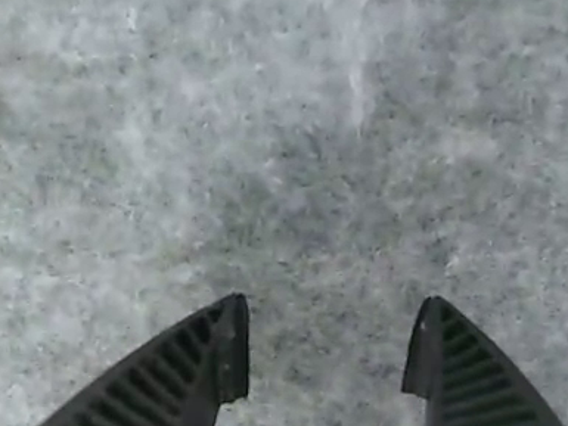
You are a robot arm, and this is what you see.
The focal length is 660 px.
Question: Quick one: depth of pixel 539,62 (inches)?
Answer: 5.3

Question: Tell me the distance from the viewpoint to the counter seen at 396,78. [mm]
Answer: 134

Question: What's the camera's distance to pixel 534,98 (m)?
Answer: 0.135

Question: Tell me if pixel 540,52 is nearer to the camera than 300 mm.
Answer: Yes

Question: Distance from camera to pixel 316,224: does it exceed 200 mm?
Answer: No

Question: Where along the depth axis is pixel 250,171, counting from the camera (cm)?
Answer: 13.4

